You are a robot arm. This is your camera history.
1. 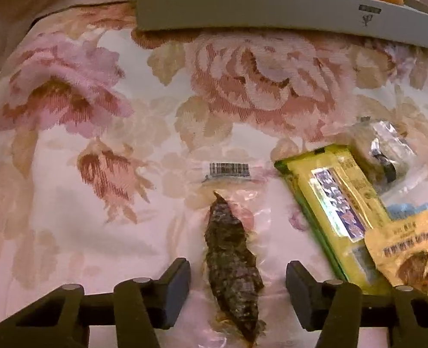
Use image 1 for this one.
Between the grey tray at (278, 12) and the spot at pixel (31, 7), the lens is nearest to the grey tray at (278, 12).
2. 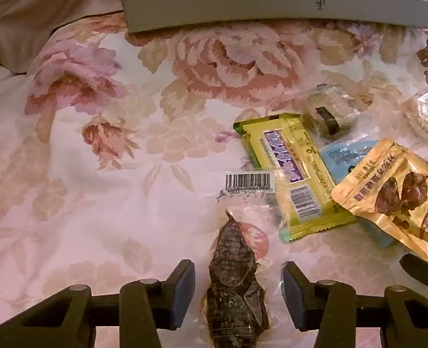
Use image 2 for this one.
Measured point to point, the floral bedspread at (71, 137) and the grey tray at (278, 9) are 22 centimetres apart.
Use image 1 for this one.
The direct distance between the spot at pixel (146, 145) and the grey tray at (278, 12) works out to 14 centimetres.
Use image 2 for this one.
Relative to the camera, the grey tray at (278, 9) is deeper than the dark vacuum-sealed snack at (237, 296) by 14 centimetres.
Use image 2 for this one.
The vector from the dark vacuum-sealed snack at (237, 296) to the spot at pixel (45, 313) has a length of 8 centimetres.
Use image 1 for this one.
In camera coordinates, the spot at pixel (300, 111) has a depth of 25 centimetres.
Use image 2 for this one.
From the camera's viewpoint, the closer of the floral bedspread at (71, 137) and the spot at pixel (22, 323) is the spot at pixel (22, 323).
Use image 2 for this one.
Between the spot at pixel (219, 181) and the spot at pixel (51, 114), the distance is 17 centimetres.
